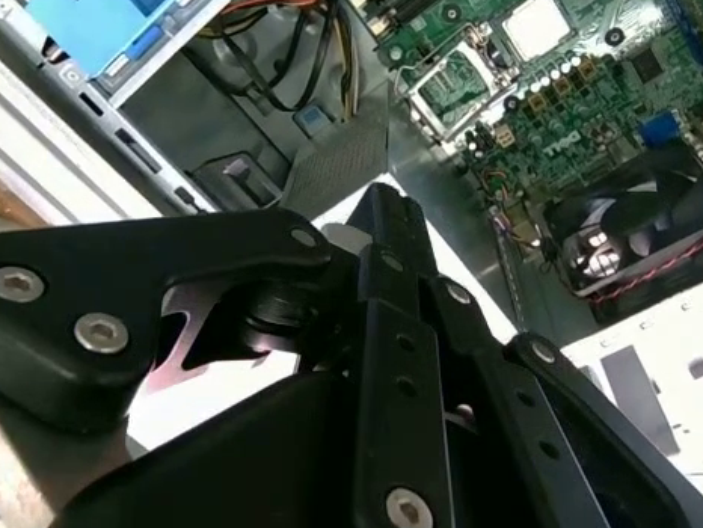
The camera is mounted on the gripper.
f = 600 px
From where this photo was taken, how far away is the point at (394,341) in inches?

Roughly 3.6 in

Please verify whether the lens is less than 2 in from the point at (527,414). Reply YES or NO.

NO

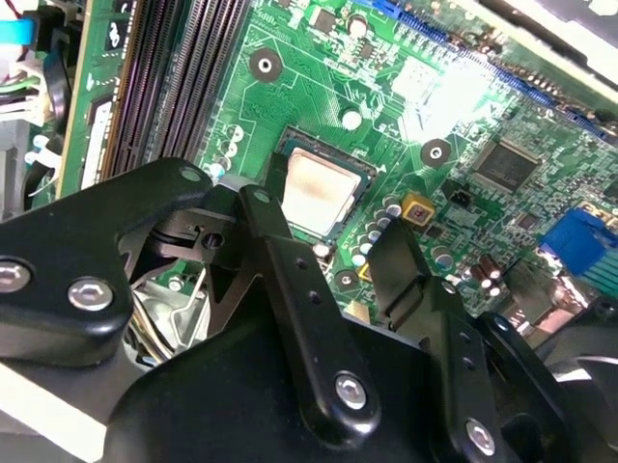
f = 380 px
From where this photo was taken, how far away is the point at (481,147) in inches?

Roughly 6.0 in

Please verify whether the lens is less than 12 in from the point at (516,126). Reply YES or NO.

YES

